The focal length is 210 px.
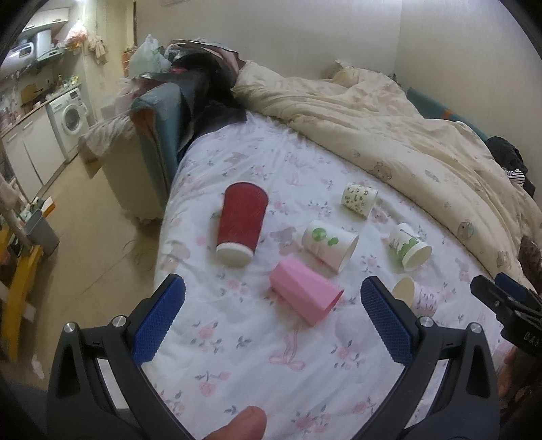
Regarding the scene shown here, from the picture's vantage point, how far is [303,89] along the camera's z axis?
3.357 feet

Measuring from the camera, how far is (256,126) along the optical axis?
0.732 metres

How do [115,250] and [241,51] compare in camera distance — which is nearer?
[115,250]

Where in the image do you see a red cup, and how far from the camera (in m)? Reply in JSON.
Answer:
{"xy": [242, 222], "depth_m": 0.328}

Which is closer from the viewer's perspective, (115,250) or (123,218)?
(115,250)

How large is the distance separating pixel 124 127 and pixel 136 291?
0.653 m

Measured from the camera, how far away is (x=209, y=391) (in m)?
0.181

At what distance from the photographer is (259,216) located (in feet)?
1.167

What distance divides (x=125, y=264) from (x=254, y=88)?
1018mm

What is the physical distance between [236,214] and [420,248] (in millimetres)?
333

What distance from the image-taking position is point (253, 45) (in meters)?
1.105

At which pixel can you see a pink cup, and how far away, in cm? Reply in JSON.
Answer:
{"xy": [305, 294], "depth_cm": 25.4}

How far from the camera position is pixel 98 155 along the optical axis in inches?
20.58

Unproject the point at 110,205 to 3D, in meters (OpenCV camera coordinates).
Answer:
(-1.030, -0.075, 1.038)

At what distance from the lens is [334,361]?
233 millimetres

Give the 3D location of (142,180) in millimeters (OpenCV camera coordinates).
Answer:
(-503, -143, 689)

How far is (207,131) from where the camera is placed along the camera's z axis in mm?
617

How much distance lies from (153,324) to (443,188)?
623 millimetres

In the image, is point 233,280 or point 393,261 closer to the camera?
point 233,280
